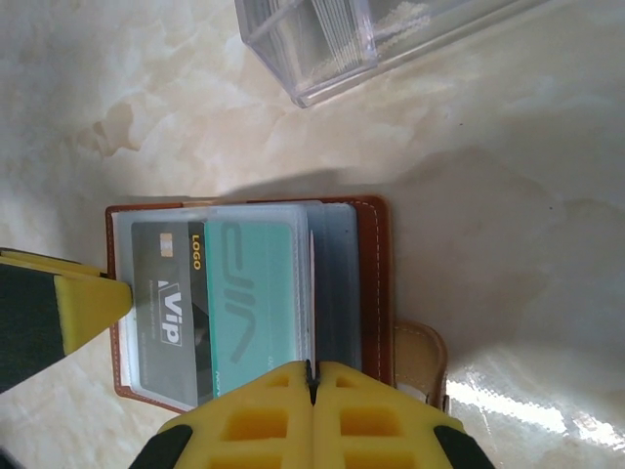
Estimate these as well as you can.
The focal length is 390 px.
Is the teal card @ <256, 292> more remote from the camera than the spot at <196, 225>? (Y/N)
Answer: N.
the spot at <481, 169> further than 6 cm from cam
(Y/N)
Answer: Y.
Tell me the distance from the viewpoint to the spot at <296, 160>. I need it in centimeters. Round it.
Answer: 14 cm.
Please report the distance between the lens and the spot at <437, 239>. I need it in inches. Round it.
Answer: 5 in.
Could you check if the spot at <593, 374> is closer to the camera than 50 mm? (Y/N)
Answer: N.
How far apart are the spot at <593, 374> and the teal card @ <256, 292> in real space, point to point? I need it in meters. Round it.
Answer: 0.10 m.
